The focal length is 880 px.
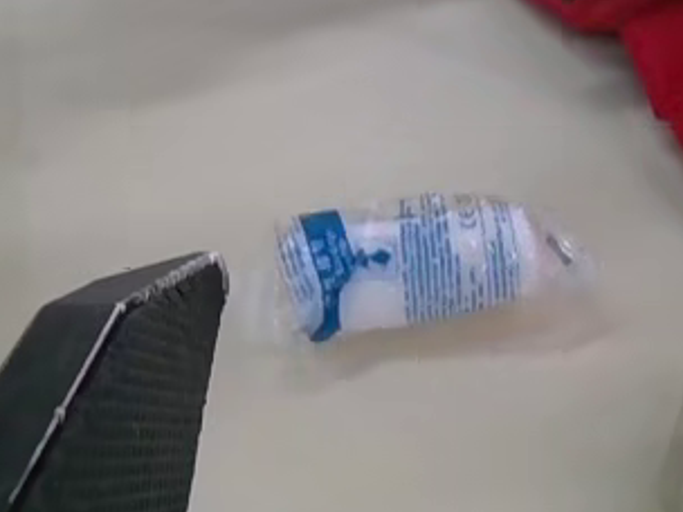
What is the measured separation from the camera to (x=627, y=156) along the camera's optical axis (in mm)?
275

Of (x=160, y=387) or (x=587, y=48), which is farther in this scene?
(x=587, y=48)

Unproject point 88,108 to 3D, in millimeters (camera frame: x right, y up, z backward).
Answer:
(-80, 47, -291)

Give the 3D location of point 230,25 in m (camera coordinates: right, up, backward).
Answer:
(-0.039, 0.082, -0.318)

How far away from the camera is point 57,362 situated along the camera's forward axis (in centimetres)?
7.0

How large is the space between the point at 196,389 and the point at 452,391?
0.139 meters

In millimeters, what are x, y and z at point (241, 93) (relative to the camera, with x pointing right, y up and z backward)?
(-33, 54, -296)

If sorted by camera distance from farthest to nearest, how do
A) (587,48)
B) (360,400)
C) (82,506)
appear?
(587,48), (360,400), (82,506)

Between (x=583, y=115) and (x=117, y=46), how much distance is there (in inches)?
6.29

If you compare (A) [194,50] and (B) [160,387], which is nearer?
(B) [160,387]

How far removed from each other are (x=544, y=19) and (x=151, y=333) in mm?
273

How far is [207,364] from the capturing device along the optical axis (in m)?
0.100

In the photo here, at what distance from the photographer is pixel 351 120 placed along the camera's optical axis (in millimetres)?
288

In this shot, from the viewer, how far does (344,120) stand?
288 mm

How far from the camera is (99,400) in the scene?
0.069 m

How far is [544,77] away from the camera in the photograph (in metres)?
0.299

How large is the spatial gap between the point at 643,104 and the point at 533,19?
0.056 m

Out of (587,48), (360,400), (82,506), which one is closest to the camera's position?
(82,506)

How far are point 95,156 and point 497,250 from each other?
12.8 centimetres

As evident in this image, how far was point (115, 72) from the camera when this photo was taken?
0.303 metres

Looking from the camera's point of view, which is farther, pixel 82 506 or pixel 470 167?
pixel 470 167

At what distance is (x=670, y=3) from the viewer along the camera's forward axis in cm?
31.3

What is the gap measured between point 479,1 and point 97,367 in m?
0.286
